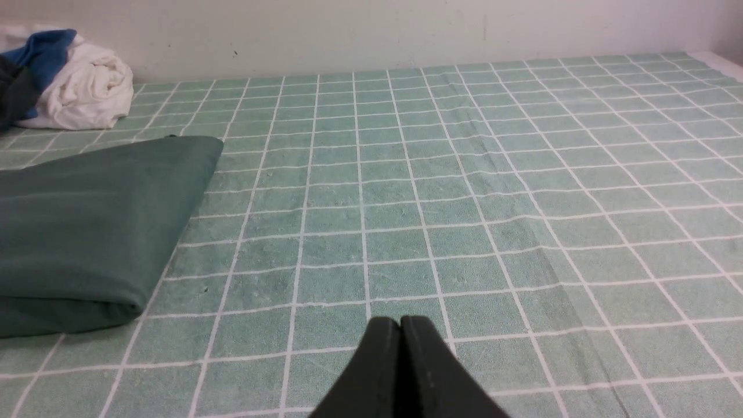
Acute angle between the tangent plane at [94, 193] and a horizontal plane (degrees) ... 4
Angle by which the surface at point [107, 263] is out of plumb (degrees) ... 66
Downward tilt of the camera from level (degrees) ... 33
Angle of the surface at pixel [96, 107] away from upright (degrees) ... 81
